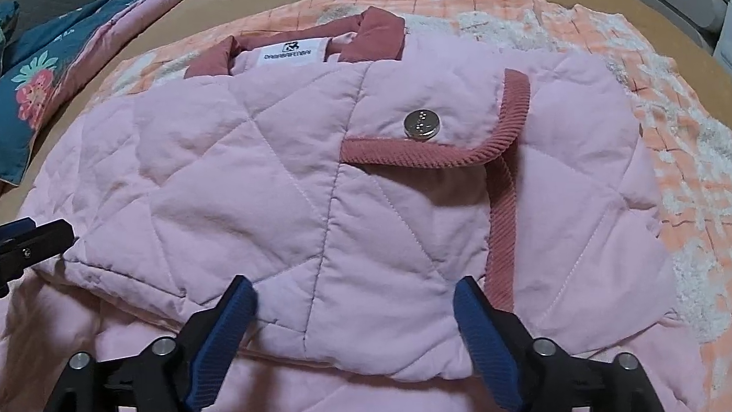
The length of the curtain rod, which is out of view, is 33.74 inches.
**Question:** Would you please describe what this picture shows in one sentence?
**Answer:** A folded pink quilted jacket with darker pink trim lies on an orange-and-white patterned cloth, with black and blue gripper fingers in front of it.

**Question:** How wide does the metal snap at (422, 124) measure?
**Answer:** 1.4 cm

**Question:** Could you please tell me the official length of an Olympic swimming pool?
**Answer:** 50 meters

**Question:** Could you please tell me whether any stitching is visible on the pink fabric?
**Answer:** Yes, lines of stitching are visible on the pink fabric.

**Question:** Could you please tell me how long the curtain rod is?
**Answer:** 33.74 inches

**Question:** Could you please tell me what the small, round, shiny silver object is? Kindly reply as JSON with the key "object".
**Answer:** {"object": "metal snap button"}

